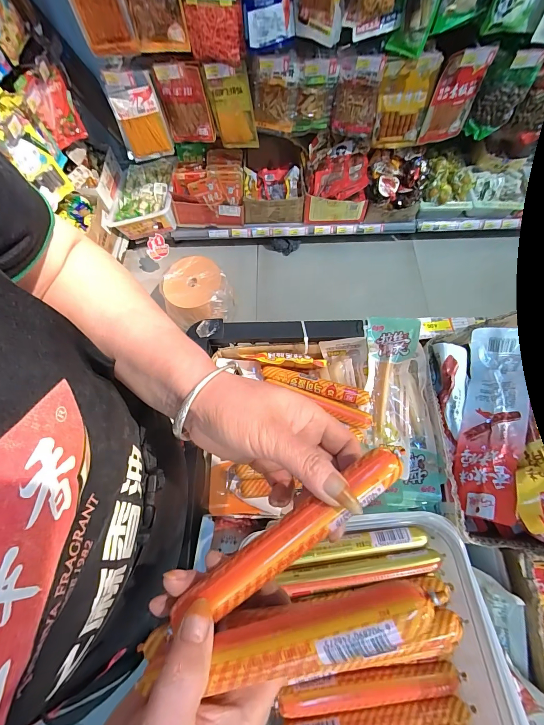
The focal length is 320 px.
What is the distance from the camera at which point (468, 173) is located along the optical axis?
1403 millimetres

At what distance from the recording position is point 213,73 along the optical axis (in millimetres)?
1061

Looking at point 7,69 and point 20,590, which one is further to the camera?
point 7,69

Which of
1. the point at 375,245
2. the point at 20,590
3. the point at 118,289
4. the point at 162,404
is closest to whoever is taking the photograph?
the point at 20,590

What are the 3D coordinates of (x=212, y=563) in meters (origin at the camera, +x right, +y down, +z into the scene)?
(-0.039, 0.131, 0.209)

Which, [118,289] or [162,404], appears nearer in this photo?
[162,404]

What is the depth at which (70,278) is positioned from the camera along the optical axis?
273 millimetres

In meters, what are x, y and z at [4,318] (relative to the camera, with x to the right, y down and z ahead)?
(-0.130, -0.021, 0.155)

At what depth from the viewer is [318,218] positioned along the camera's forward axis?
1.46 m

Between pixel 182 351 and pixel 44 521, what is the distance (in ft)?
0.43

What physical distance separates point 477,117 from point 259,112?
0.81m

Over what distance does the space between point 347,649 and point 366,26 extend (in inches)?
56.04

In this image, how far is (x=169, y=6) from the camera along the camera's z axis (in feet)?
3.07

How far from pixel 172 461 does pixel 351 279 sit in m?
1.58

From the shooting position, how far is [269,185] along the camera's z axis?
1.47 meters

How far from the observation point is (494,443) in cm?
39.4

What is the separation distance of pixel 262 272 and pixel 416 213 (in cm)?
75.9

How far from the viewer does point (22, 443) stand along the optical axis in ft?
0.49

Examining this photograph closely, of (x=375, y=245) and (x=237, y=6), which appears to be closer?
(x=237, y=6)

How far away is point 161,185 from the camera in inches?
56.74

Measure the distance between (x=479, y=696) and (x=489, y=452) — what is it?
232mm

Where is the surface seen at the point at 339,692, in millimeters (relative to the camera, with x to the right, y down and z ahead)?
(63, 308, 298)

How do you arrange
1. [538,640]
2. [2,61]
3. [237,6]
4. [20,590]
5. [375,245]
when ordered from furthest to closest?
[375,245] > [2,61] > [237,6] > [538,640] > [20,590]
